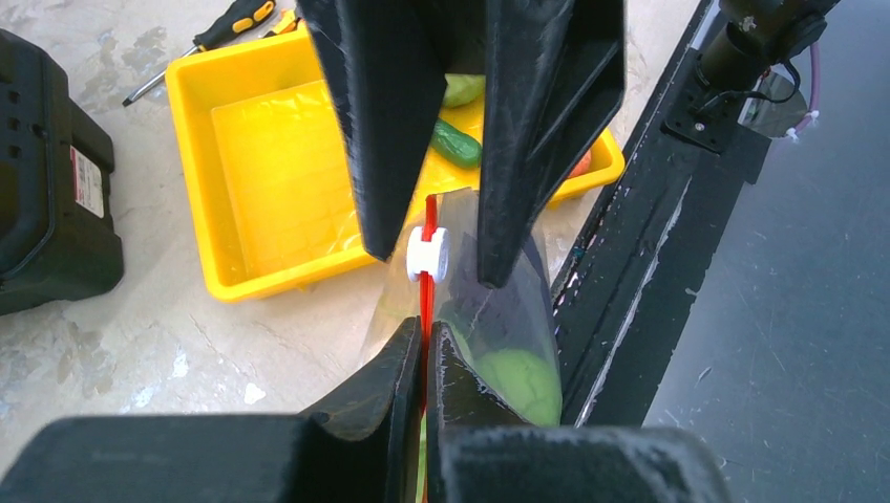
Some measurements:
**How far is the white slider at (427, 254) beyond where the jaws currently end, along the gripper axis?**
7 millimeters

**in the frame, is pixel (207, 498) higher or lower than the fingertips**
lower

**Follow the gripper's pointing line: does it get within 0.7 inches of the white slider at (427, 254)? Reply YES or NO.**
NO

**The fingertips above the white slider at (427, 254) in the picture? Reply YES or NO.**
NO

